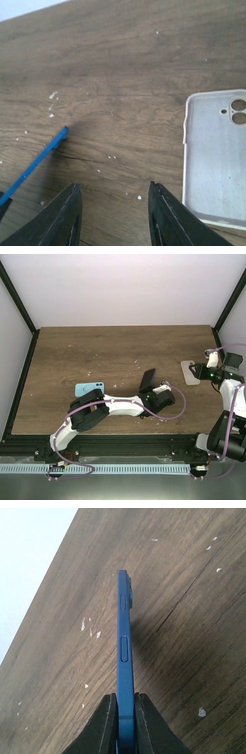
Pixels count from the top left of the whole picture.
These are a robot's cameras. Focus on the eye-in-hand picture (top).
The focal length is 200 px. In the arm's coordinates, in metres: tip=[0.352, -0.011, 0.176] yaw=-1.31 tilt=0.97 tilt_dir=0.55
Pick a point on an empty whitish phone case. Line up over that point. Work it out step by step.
Empty whitish phone case: pixel (224, 159)
Going straight down, the gripper lands at: (170, 212)
Offset right in the picture ~ 0.067 m
Offset up in the picture ~ 0.053 m
Picture right, in the arm's axes = (cos(yaw), sin(yaw)) = (cos(-1.31), sin(-1.31)) = (0.258, -0.966)
Picture up, in the arm's axes = (-sin(yaw), cos(yaw)) = (0.966, 0.258)
Move = offset right * picture right + offset up * picture up = 0.067 * (0.258, -0.966) + 0.053 * (0.966, 0.258) = (0.068, -0.051) m
Goal = tip + move = (0.352, -0.011) + (0.068, -0.051) = (0.420, -0.062) m
Length of the move = sqrt(0.068**2 + (-0.051)**2) = 0.085 m
Lined up already (within 0.02 m)? 0.085 >= 0.02, so no
